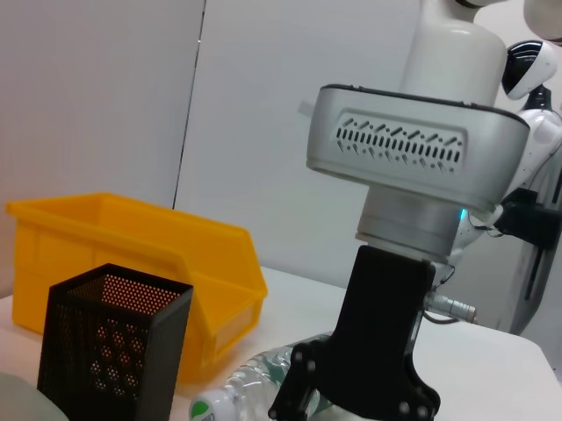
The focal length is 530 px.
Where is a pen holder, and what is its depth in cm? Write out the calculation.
Pixel: (116, 322)
Edge pixels: (44, 334), (179, 357)
Size in pixels = √((179 - 44)² + (357 - 334)²) = 137 px
Physical size ≈ 9.4 cm
Distance from the camera = focal length · physical size / size in pixels = 530 · 9.4 / 137 = 36.4 cm
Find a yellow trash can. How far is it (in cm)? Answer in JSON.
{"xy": [68, 236], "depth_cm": 47.1}
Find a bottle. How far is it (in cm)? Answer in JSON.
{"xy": [247, 396], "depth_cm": 38.9}
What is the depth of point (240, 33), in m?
0.85
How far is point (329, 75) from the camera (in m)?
0.82
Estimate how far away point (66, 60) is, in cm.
59.3
